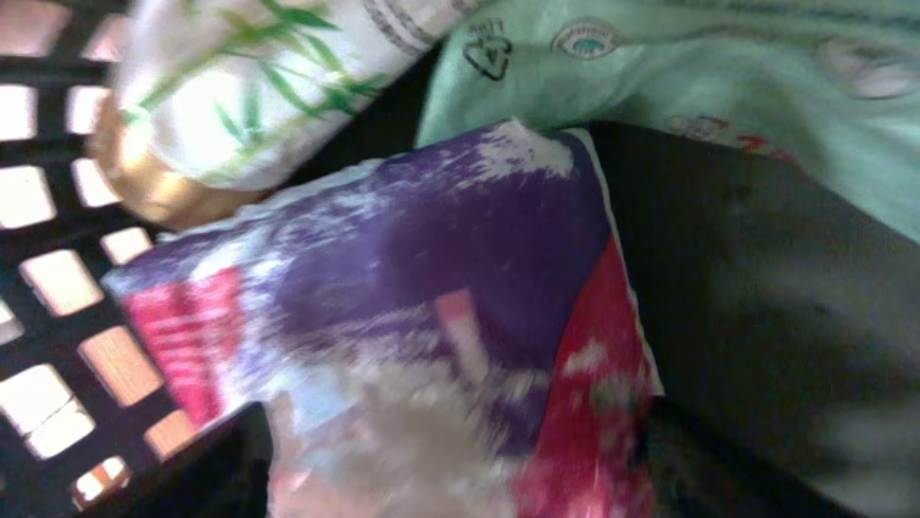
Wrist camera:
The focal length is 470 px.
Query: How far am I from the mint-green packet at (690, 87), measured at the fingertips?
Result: 3.5 inches.
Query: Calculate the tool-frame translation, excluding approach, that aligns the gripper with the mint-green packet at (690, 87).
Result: 2.0 inches to the right / 2.4 inches up.
